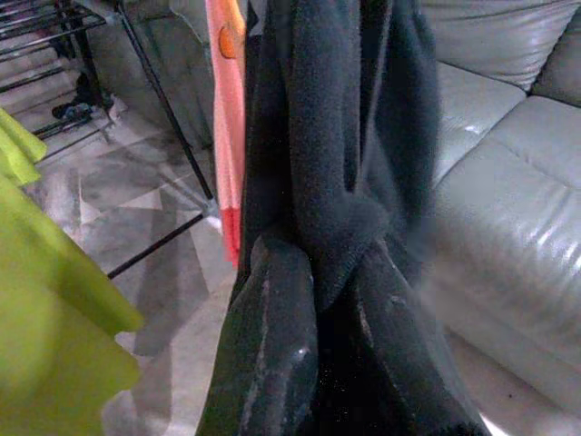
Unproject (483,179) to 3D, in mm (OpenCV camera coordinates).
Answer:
(303, -60, 573)

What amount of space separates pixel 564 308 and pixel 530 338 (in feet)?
0.322

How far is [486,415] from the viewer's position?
741mm

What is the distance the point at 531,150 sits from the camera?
0.652 meters

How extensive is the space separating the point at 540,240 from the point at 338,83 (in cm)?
54.9

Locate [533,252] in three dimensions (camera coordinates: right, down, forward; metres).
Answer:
(0.337, 0.049, 0.505)

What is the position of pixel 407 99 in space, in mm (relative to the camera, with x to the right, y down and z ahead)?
(40, -41, 127)

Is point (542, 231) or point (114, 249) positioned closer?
point (542, 231)

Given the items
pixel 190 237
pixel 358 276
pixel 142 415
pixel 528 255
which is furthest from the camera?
pixel 190 237

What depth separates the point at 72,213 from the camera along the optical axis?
108.8cm

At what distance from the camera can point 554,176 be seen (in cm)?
60.4

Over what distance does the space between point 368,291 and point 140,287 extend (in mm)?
982

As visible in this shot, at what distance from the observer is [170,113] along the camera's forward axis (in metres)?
0.909

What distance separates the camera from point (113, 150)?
1.279 meters

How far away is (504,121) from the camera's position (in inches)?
28.16

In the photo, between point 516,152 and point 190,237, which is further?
point 190,237

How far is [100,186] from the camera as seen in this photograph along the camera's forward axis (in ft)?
3.814

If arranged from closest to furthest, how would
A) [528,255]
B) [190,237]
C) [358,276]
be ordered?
[358,276] < [528,255] < [190,237]

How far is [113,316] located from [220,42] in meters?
0.522

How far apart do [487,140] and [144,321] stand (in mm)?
840

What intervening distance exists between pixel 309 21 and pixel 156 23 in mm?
982

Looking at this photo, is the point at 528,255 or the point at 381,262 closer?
the point at 381,262

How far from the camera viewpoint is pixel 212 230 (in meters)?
1.057
